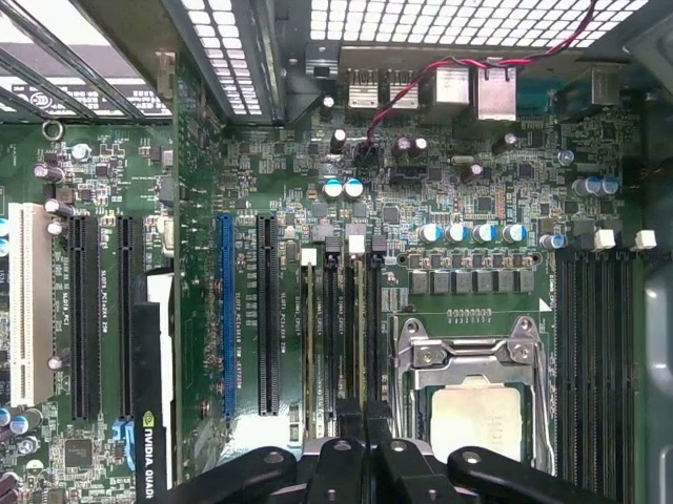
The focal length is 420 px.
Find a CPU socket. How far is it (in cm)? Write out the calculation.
Position in the image: (470, 408)
Edges: (392, 394), (548, 394)
Apparent size = 548 − 392 = 156 px
Physical size ≈ 7.6 cm
Depth = focal length × physical size / apparent size = 420 × 7.6 / 156 = 20.5 cm
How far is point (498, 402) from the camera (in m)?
0.19
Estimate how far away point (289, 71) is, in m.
0.18
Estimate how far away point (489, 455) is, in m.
0.11
